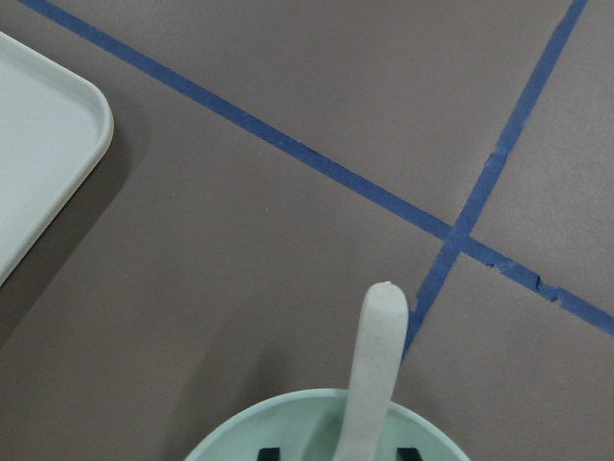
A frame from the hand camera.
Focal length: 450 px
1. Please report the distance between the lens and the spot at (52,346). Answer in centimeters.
About 22.9 cm.
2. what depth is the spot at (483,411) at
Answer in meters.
About 0.219 m.
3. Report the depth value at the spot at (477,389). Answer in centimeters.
About 22.2 cm.
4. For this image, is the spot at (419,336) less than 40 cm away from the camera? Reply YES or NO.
YES.
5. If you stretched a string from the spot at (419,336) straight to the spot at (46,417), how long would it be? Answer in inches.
About 7.5 in.
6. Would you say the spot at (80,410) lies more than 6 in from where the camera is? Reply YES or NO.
YES.
